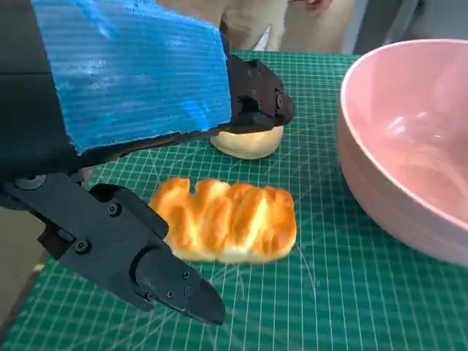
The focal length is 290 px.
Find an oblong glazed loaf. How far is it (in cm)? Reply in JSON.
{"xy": [227, 221], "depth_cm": 19.8}
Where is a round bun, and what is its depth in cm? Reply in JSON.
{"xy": [248, 142], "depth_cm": 25.7}
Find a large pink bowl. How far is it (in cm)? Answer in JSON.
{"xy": [409, 146], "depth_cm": 27.6}
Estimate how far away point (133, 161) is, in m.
0.294
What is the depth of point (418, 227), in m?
0.156
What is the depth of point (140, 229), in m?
0.086
